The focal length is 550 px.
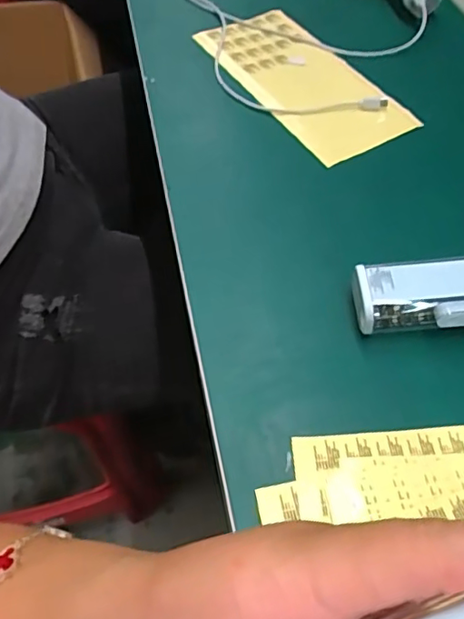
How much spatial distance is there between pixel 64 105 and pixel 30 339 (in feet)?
0.97

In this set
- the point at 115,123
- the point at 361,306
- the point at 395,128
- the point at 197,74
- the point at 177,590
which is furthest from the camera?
the point at 115,123

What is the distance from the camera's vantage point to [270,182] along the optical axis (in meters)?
0.41

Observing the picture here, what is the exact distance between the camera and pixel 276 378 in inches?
12.59

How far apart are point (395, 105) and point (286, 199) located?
143mm

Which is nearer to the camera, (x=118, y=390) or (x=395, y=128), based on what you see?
(x=395, y=128)

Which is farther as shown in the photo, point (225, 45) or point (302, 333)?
point (225, 45)

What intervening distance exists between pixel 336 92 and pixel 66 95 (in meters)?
0.35

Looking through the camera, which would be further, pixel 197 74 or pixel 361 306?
pixel 197 74

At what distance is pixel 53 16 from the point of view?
3.393 feet

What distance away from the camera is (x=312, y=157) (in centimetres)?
42.1

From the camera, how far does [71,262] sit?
20.68 inches

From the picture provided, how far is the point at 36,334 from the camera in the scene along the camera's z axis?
492 mm

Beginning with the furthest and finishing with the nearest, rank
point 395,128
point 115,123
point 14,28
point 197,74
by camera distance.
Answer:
1. point 14,28
2. point 115,123
3. point 197,74
4. point 395,128

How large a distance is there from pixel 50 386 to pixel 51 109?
1.073 ft

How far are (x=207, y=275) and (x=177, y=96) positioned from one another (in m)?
0.18

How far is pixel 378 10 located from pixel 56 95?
38.8 centimetres

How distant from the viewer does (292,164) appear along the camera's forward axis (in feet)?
1.37

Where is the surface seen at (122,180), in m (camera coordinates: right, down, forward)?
(-0.131, -0.154, 0.645)

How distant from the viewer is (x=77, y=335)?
497mm

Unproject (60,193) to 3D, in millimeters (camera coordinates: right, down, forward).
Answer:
(-169, -115, 539)

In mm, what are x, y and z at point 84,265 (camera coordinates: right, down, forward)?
(-142, -43, 536)

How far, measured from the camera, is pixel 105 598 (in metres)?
0.16
